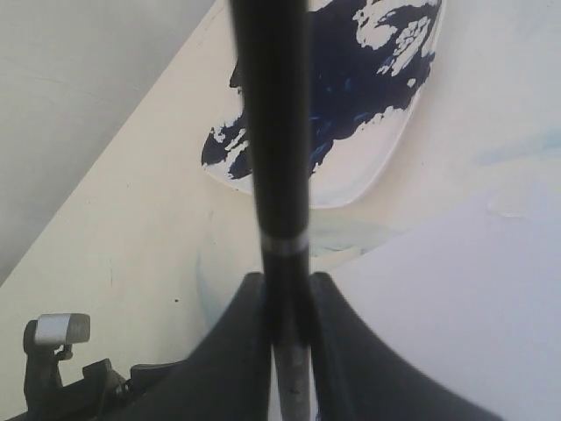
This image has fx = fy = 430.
[INFO] nearest to cam (point column 46, row 87|point column 48, row 170): Point column 46, row 87
[INFO] more distant: point column 70, row 147 or point column 316, row 46: Point column 70, row 147
[INFO] point column 436, row 273 depth estimate: 26.3 centimeters
[INFO] point column 536, row 140 camera depth: 24.5 centimeters
[INFO] point column 552, row 304 z-depth: 21.6 centimeters
[INFO] 3D distance between point column 536, row 140 and point column 48, row 170: 86.6 centimeters
[INFO] range point column 552, row 304 to point column 436, row 273: 6.2 centimeters
